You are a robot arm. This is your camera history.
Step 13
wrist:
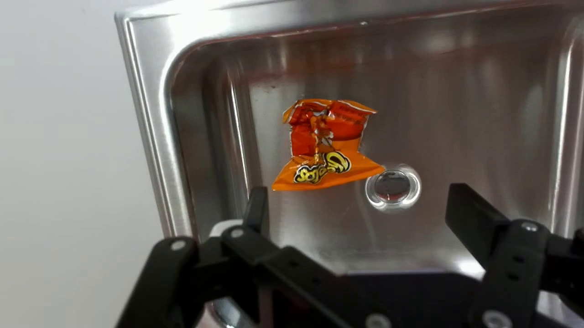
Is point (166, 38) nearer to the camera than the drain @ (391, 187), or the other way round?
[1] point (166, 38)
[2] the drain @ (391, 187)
1
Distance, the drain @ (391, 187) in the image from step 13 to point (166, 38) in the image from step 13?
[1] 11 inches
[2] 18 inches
1
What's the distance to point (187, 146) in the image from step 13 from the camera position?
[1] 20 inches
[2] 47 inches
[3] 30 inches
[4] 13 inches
4
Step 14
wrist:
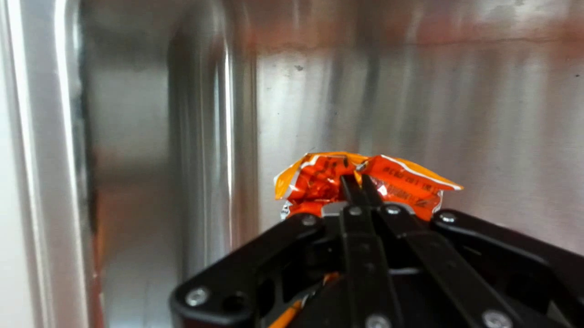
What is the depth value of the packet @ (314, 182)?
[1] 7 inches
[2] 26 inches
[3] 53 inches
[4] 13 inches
1
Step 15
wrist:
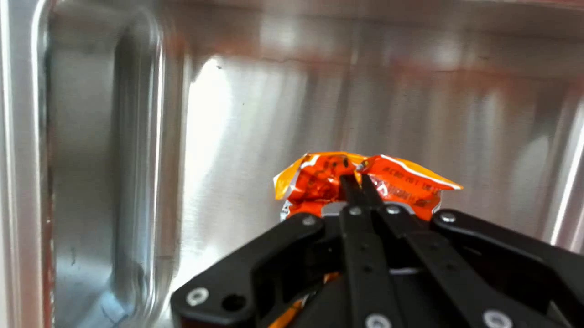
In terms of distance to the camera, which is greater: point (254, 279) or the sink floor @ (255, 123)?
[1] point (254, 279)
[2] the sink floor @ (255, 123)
2
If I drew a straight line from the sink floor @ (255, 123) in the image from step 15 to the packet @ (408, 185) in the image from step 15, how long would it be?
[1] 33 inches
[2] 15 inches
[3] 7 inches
3
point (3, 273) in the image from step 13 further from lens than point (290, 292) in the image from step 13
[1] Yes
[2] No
1
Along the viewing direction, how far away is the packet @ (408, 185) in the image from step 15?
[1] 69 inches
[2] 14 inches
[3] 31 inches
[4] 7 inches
4
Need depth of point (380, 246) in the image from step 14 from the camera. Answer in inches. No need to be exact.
4 inches
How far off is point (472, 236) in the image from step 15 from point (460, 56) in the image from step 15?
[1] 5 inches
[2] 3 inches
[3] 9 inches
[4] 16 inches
3
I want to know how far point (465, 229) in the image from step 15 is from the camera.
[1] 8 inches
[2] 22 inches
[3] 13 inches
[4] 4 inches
4
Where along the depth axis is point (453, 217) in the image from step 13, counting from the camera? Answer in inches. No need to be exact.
6 inches
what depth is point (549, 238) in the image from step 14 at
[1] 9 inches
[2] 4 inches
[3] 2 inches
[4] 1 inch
1
